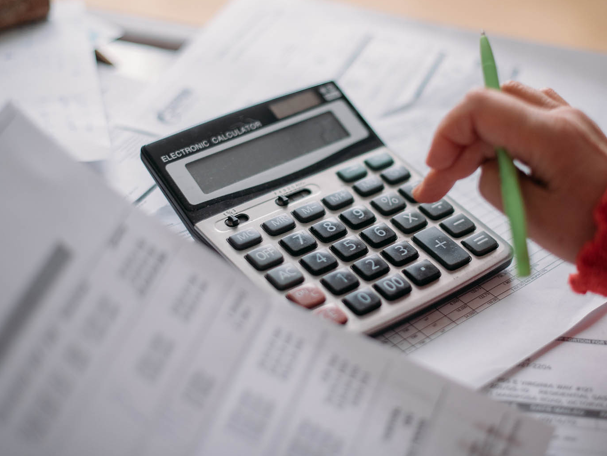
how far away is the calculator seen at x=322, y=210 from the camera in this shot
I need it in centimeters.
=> Depth: 52 cm.
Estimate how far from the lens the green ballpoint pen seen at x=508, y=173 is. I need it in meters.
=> It's roughly 0.45 m from the lens.
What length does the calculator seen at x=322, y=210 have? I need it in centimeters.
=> My estimate is 19 cm.
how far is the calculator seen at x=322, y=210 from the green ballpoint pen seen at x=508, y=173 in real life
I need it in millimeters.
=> Just about 113 mm.
